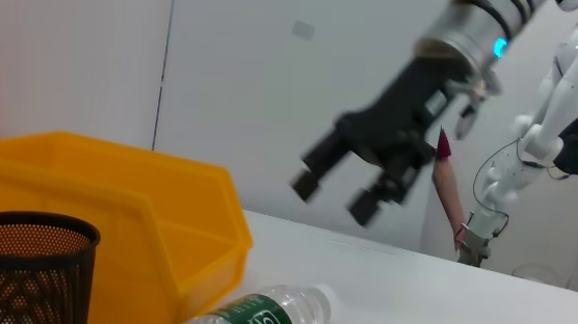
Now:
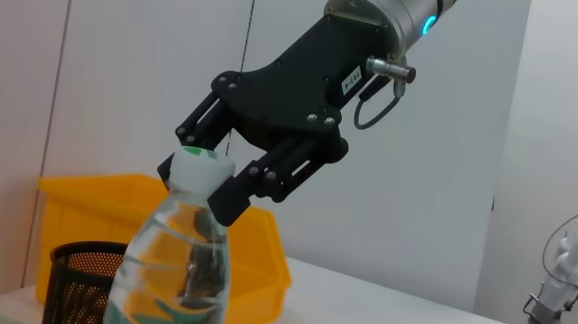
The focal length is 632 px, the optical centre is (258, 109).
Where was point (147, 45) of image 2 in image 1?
out of view
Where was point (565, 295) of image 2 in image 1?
[494, 223]
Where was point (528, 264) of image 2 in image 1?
[458, 194]
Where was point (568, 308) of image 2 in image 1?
[495, 235]
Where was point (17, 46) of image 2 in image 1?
out of view
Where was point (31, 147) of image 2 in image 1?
out of view
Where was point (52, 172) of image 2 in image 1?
out of view
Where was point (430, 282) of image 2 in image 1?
[378, 225]
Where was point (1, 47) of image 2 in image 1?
out of view
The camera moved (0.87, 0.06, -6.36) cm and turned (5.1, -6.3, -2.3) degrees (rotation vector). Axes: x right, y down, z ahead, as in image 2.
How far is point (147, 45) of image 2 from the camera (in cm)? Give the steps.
Match in image 1: out of view, so can't triangulate
Depth by eye ≈ 76.1 cm
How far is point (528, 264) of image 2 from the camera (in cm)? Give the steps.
Match in image 1: (458, 194)
Lens distortion: small
Corrected for the turn = (458, 194) rotated by (-5.1, 6.3, 2.3) degrees = (537, 267)
Shift in x = 537 - 528 = 9 px, too small to triangulate
Depth by eye ≈ 232.9 cm
